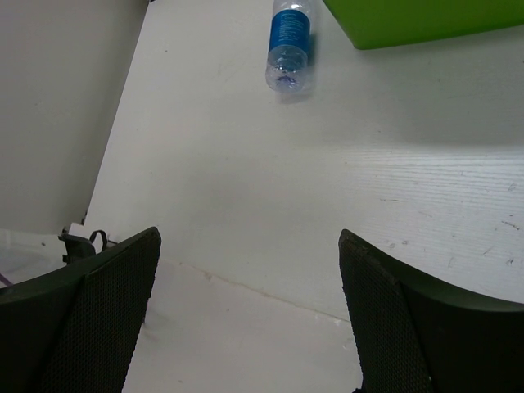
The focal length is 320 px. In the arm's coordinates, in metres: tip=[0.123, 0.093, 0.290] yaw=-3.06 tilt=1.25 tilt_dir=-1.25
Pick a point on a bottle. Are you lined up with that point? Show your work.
Bottle: at (289, 45)
Going straight down, the gripper lands at: (396, 273)
Gap right in the image ≈ -0.106 m
Gap up in the image ≈ 0.335 m
Image right, in the arm's axes = (cos(yaw), sin(yaw)) = (cos(-3.06), sin(-3.06)) = (-0.997, -0.082)
Image up, in the arm's axes = (-sin(yaw), cos(yaw)) = (0.082, -0.997)
Move = gap right · image right + gap up · image up = -0.106 · (-0.997, -0.082) + 0.335 · (0.082, -0.997) = (0.133, -0.325) m
New position = tip + move = (0.123, 0.093) + (0.133, -0.325) = (0.256, -0.232) m
Length of the move = √(0.133² + (-0.325)²) = 0.351 m
Lined up (within 0.02 m)? 0.351 ≥ 0.02, so no
